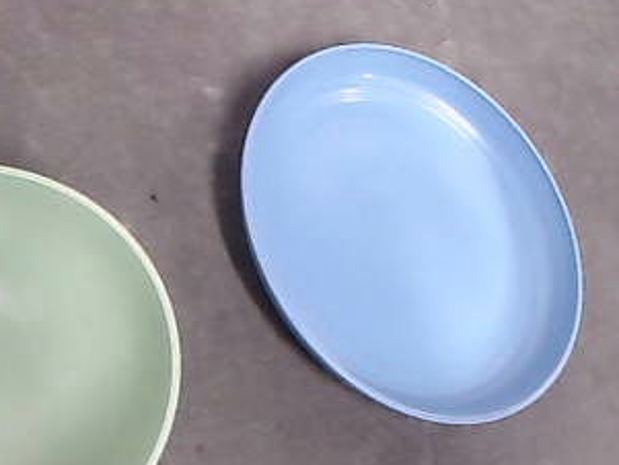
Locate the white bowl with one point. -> Not visible.
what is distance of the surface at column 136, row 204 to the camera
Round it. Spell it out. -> Forty-two centimetres.
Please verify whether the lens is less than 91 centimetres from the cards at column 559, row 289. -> Not found.
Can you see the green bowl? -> Yes.
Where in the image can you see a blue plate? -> column 410, row 229
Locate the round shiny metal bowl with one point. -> No round shiny metal bowl in view.
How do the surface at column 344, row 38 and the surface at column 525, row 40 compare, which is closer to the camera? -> The surface at column 344, row 38.
